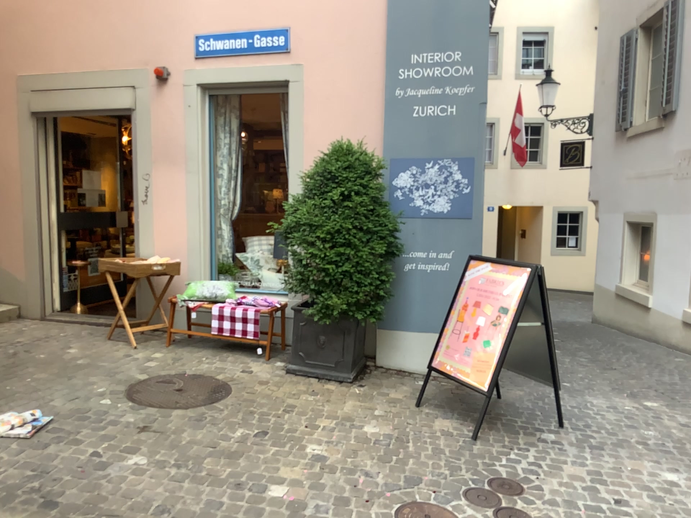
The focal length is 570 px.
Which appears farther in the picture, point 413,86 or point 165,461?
point 413,86

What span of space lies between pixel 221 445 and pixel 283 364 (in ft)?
5.23

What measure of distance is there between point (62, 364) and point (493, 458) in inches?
129

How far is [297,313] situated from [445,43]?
2475 mm

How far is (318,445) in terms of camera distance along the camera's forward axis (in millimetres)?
3246

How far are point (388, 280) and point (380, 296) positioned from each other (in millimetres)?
136

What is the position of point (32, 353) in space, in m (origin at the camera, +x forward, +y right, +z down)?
(4.69, -2.52, 0.77)

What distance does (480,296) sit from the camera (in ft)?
12.8

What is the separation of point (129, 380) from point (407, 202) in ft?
8.43

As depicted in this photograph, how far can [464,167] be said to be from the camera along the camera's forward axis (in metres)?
4.63

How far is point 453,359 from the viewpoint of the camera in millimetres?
3818

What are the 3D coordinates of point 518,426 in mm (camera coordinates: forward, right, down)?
(3756, 1171, 1097)

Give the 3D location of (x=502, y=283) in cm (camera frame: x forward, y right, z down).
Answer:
(382, 108, 16)

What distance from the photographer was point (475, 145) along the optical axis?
4.59 m

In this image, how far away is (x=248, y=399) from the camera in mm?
3928

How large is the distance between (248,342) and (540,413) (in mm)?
2384

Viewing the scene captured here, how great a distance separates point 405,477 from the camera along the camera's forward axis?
2.91 meters

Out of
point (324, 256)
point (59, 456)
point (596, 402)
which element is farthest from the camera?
point (596, 402)

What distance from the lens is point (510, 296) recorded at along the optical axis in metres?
3.63

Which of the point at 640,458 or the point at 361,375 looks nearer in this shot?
the point at 640,458

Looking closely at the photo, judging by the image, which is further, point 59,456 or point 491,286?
point 491,286

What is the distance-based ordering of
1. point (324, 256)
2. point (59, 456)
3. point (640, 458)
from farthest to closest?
point (324, 256)
point (640, 458)
point (59, 456)

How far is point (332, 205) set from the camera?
422 centimetres
